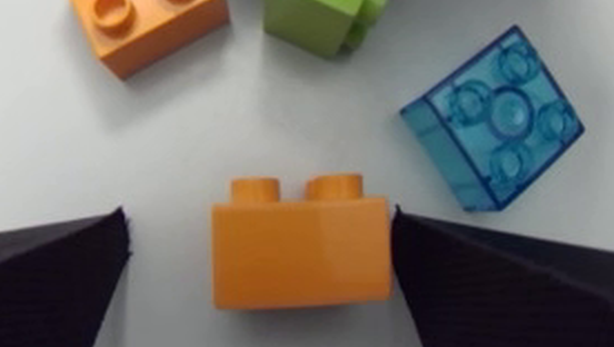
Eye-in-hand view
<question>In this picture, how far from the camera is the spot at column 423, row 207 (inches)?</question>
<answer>about 4.8 in</answer>
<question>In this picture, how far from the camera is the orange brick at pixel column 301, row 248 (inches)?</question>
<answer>about 3.5 in</answer>
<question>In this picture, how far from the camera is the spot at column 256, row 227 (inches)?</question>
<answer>about 3.5 in</answer>
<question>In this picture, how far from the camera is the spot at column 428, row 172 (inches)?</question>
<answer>about 4.9 in</answer>
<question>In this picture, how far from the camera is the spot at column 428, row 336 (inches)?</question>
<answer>about 3.7 in</answer>
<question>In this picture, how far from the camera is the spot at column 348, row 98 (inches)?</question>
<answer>about 4.8 in</answer>
